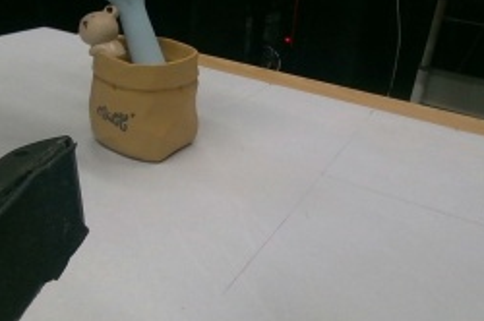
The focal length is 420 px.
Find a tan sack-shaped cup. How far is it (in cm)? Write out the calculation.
Location: (142, 97)
Edges: (90, 100), (194, 100)
Span in pixels = 194 - 90 = 104 px
Real span: about 7.8 cm
Depth = focal length * real span / span in pixels = 420 * 7.8 / 104 = 31.5 cm
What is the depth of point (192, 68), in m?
0.305
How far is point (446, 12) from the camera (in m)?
1.557
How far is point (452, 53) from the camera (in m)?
1.595
